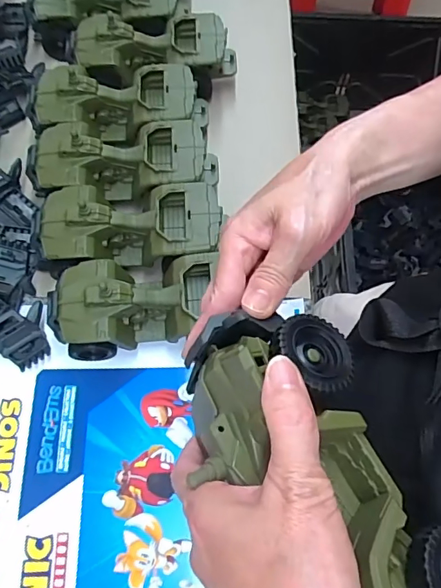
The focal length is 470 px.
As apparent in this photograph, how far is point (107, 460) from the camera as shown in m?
0.436

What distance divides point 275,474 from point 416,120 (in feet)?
0.724

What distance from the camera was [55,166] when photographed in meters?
0.473

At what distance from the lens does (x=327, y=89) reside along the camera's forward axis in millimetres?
1343

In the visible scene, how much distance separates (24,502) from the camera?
0.421m

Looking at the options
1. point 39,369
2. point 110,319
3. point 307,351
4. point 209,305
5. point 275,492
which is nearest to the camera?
point 275,492

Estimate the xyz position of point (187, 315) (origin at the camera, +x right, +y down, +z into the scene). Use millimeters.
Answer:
(-30, 19, 419)

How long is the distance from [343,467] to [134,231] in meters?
0.309

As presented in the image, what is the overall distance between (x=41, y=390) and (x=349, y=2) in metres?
1.643

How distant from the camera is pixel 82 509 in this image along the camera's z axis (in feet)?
1.387

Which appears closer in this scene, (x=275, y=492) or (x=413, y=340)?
(x=275, y=492)

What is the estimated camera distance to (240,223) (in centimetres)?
26.9

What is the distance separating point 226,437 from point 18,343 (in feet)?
0.966

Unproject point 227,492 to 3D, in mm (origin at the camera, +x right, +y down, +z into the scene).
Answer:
(3, 86, 204)

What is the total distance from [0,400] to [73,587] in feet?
0.587

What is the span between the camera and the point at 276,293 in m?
0.261

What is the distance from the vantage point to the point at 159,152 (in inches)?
20.34

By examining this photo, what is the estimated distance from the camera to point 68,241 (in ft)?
1.455

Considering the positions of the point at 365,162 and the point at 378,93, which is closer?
the point at 365,162

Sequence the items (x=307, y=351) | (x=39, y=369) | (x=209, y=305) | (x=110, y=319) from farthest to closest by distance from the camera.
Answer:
1. (x=39, y=369)
2. (x=110, y=319)
3. (x=209, y=305)
4. (x=307, y=351)

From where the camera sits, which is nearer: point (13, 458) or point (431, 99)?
point (431, 99)

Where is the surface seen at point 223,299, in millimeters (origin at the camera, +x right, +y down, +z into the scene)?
(2, 3, 266)

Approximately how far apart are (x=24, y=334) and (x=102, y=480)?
0.505 ft
